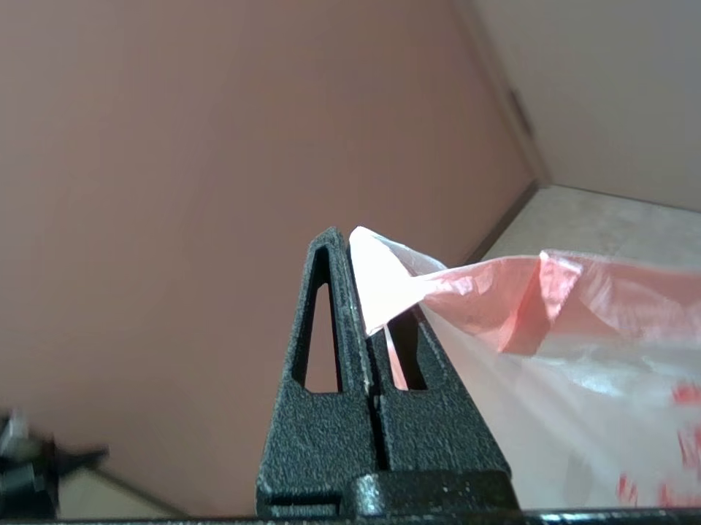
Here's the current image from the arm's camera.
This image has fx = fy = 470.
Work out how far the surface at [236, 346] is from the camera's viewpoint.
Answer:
approx. 40.6 inches
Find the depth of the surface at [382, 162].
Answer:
approx. 44.1 inches
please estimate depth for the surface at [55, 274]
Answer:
approx. 31.2 inches
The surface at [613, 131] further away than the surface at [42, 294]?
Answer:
yes
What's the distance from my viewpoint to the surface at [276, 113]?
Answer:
approx. 37.2 inches
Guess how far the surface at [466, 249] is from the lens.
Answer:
approx. 53.1 inches
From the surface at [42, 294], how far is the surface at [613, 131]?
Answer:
approx. 47.6 inches
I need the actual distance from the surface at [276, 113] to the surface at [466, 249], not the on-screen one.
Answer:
approx. 26.4 inches
